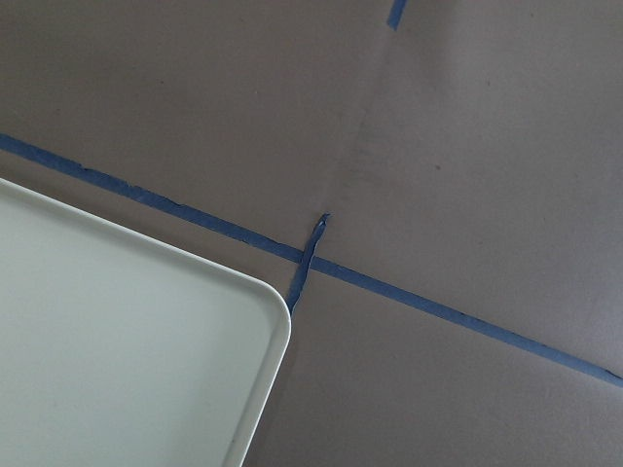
### Could you estimate how far pixel (425,437) is from the camera? A rough figure will do.
It's 0.35 m away.

### Depth to pixel (207,175), please. A rough figure will do.
I'd say 0.33 m.

### Need depth of pixel (383,335) from the camera. A rough figure will do.
About 0.35 m from the camera.

### Tell me how far into the scene pixel (348,57) sits, measured from the camera. A rough figure will do.
It's 0.36 m away.

### Let me know the depth of pixel (605,341). A rough figure will do.
About 0.40 m.

### Depth to pixel (187,215), please. A rough figure will do.
0.32 m or so.

